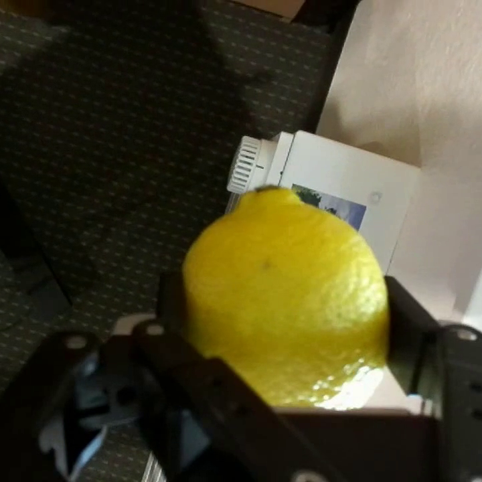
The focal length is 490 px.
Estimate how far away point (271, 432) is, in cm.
7.9
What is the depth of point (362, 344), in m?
0.138
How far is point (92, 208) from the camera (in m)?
1.106
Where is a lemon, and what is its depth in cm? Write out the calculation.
Position in the image: (282, 275)
Opposite edges: (201, 233), (381, 368)
Apparent size = sqrt((381 - 201)**2 + (368 - 233)**2) = 225 px
Real size ~ 6.6 cm
Distance from the camera = focal length * real size / apparent size = 490 * 6.6 / 225 = 14.4 cm
